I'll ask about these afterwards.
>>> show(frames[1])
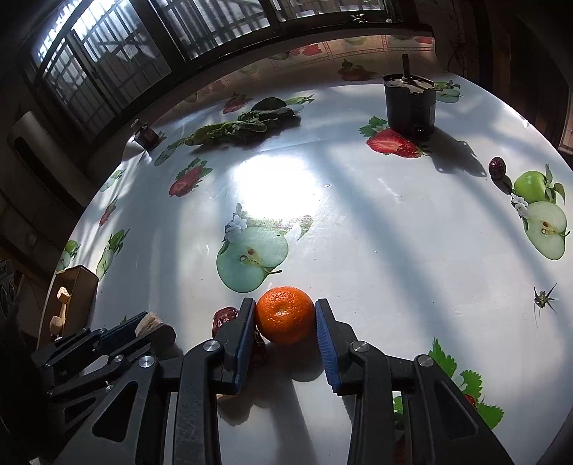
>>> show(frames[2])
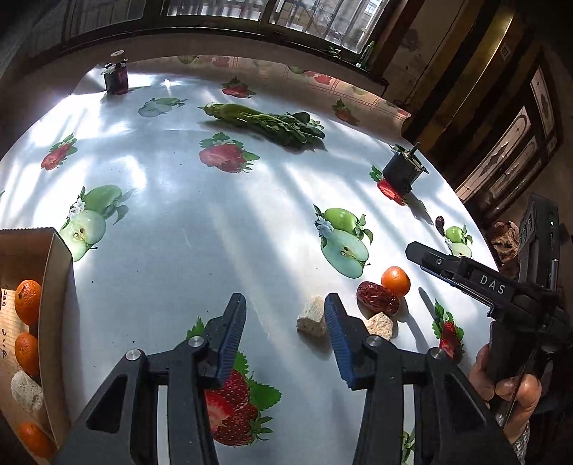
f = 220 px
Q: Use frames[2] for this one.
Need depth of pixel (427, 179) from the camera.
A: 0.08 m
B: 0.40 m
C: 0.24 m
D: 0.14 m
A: B
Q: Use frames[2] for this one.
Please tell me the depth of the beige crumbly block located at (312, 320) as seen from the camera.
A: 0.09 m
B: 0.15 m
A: B
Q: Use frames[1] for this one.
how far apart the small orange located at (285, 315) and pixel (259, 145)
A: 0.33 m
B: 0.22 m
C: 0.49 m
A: B
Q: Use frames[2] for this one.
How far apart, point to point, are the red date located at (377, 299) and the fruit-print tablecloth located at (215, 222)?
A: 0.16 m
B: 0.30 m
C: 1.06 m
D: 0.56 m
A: A
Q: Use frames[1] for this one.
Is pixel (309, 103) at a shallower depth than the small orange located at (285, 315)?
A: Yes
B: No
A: B
